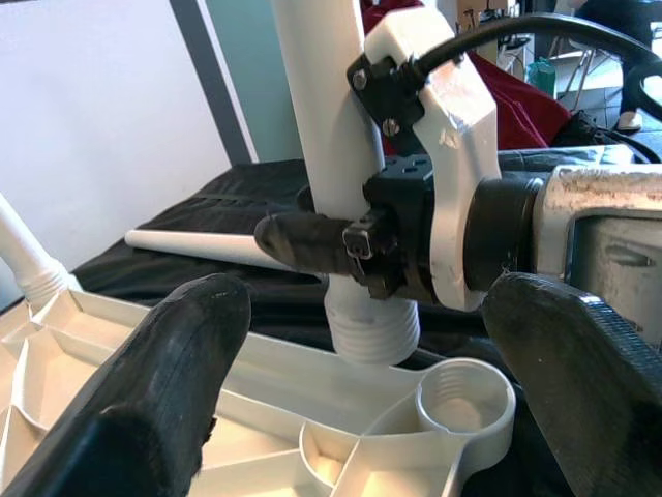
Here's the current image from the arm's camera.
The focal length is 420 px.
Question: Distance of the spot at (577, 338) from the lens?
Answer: 7.0 cm.

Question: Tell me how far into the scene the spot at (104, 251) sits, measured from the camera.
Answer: 69.6 cm.

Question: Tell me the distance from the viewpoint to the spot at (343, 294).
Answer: 21.1 cm.

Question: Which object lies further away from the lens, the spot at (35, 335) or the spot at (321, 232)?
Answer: The spot at (35, 335).

